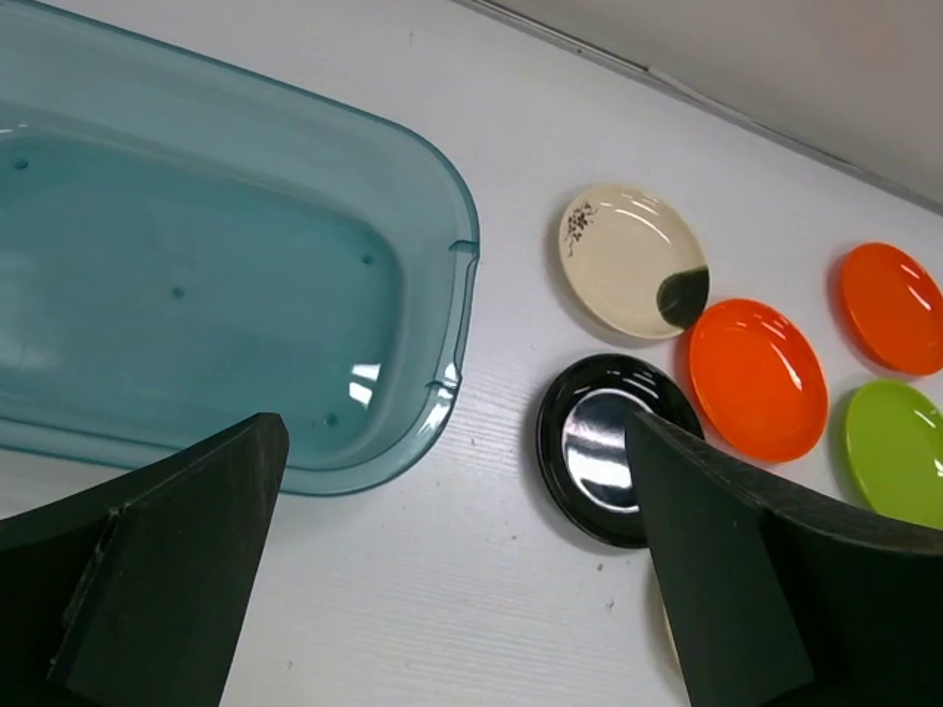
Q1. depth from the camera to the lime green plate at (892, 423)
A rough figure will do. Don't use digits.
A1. Fifty-five centimetres.

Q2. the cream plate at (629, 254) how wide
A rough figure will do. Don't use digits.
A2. Fifteen centimetres.

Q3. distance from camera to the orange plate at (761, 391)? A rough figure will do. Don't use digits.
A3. Fifty-one centimetres.

